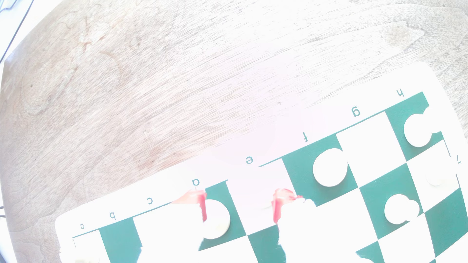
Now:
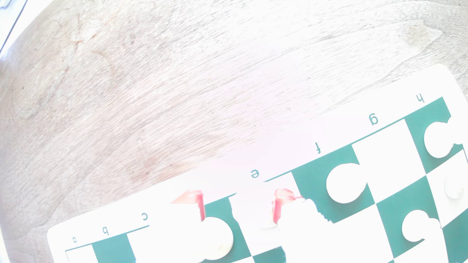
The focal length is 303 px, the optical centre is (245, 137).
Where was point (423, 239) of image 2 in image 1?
[407, 222]
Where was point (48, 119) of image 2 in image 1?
[57, 115]
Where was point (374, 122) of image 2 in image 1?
[356, 114]
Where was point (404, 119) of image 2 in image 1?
[384, 111]
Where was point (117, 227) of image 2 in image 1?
[124, 211]
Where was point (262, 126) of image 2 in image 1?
[255, 118]
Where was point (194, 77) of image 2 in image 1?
[195, 75]
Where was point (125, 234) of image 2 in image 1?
[131, 218]
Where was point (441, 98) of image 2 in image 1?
[421, 93]
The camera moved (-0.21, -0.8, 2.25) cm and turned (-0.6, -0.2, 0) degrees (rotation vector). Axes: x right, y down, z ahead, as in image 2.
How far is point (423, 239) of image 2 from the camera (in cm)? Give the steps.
Match in image 1: (407, 222)
Lens distortion: too large to triangulate
Depth by eye ~ 14.1 cm
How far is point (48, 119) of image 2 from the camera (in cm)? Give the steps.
Match in image 1: (57, 115)
Lens distortion: too large to triangulate
Depth by eye ~ 21.8 cm
